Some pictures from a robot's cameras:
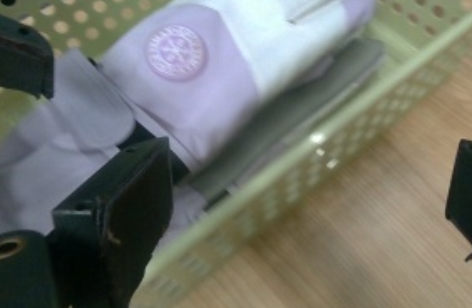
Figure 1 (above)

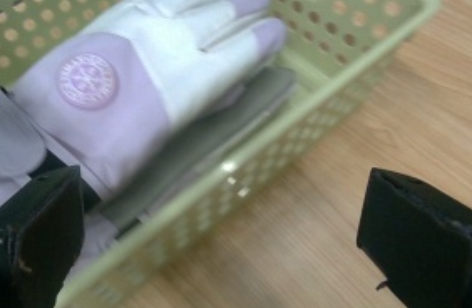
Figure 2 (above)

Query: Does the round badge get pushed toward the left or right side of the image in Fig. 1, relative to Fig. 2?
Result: Right
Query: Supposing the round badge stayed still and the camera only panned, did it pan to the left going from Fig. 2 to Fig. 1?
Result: Yes
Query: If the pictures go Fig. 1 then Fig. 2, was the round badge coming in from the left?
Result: No
